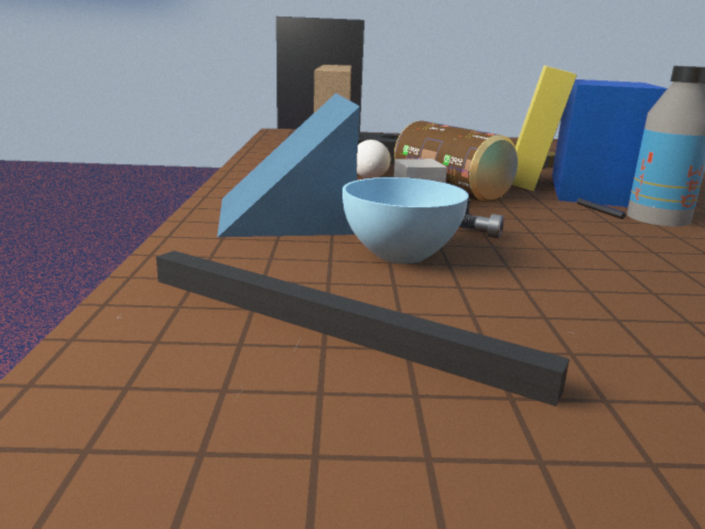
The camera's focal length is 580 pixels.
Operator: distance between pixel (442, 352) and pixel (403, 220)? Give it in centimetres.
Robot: 12.1cm
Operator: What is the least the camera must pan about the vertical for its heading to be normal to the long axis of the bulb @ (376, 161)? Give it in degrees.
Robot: 83°
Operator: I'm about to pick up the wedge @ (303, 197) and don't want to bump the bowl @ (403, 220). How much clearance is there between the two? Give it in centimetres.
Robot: 1.2cm
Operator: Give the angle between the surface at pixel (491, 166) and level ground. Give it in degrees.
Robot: 90°
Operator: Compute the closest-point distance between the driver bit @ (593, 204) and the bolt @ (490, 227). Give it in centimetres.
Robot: 13.9cm
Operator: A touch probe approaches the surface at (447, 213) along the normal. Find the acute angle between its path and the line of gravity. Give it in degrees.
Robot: 85°
